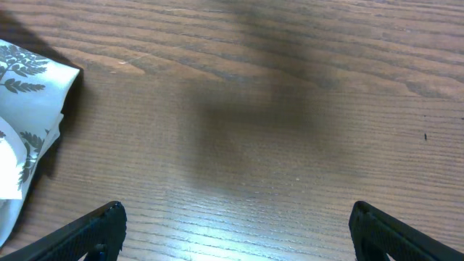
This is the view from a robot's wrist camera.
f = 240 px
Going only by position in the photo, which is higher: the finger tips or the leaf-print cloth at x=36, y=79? the leaf-print cloth at x=36, y=79
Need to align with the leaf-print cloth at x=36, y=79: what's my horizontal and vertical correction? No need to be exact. 162 millimeters to the left / 26 millimeters up
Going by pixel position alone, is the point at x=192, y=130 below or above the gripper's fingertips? above
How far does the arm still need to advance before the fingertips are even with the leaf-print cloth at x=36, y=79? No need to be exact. 120 millimeters
